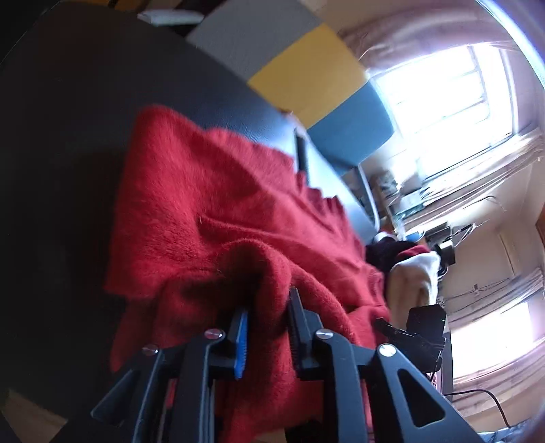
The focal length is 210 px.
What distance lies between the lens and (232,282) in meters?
0.110

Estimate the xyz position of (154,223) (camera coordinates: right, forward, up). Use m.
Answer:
(-0.058, 0.095, 0.007)

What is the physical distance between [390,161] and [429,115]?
50.5 cm

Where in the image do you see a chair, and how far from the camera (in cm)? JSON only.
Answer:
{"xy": [306, 78], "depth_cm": 71.1}

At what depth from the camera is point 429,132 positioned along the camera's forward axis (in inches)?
42.36

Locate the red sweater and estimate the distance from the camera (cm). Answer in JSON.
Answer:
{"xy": [218, 204], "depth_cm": 14.6}

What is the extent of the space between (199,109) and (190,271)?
0.226m

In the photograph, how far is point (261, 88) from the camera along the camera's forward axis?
0.739m

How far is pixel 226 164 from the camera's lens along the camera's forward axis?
0.509 feet

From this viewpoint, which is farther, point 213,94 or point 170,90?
point 213,94

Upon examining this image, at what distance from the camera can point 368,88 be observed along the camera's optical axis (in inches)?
29.28

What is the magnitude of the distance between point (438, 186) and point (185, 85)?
2.008 meters

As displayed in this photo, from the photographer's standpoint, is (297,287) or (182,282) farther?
(297,287)

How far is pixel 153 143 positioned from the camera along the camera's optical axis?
0.339ft

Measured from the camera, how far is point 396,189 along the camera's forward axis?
1.337m

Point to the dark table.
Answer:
(68, 119)

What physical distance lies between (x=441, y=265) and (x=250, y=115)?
2.899 metres

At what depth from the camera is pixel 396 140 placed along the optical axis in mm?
1175

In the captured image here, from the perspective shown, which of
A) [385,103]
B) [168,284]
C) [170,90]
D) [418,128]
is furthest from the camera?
[418,128]

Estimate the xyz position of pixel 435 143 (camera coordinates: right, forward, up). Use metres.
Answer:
(1.313, 1.148, 0.747)
